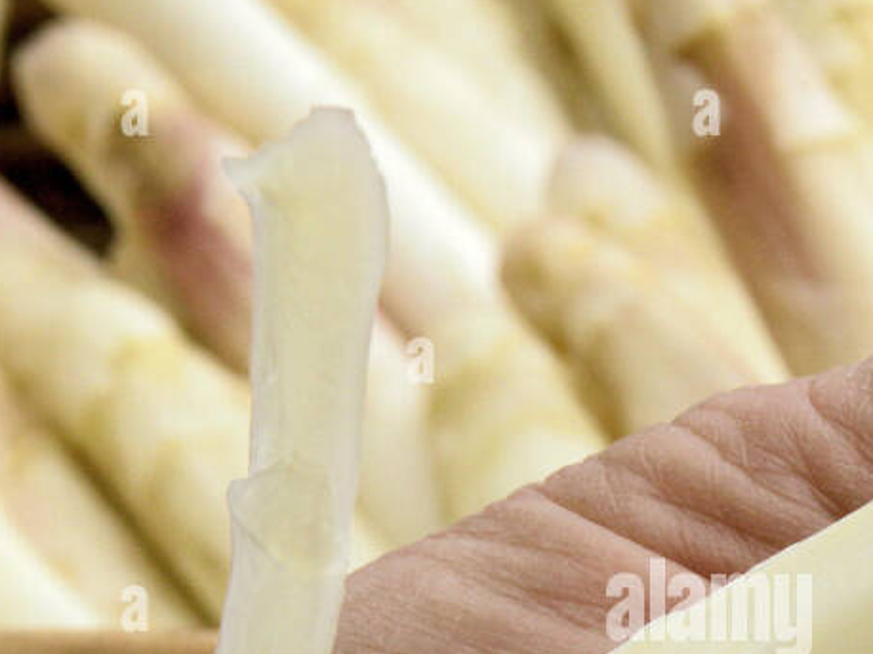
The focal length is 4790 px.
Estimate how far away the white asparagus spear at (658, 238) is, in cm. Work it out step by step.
Opposite edges: (552, 168), (786, 366)
Real size: about 3.5 cm
Size in pixels = sqrt((786 - 552)^2 + (366 - 168)^2) = 307 px
Depth = focal length * real size / size in pixels = 4790 * 3.5 / 307 = 54.6 cm
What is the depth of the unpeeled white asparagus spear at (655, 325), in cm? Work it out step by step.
Opposite edges: (522, 227), (693, 407)
Real size: about 2.6 cm
Size in pixels = sqrt((693 - 522)^2 + (407 - 227)^2) = 248 px
Depth = focal length * real size / size in pixels = 4790 * 2.6 / 248 = 50.2 cm
